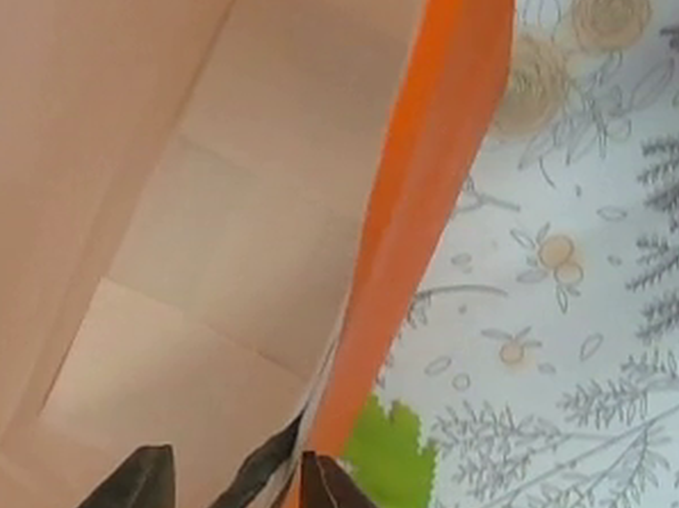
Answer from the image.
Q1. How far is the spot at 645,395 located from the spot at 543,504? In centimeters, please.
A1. ~5.8 cm

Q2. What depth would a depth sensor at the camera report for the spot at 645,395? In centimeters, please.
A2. ~35.2 cm

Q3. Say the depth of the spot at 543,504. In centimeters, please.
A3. ~35.8 cm

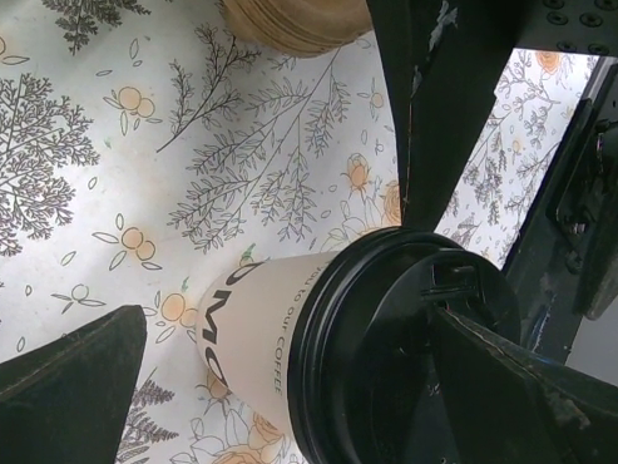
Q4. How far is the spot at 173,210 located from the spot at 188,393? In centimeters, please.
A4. ~8.6 cm

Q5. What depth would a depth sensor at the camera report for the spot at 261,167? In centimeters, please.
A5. ~25.4 cm

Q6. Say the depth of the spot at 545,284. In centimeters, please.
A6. ~41.6 cm

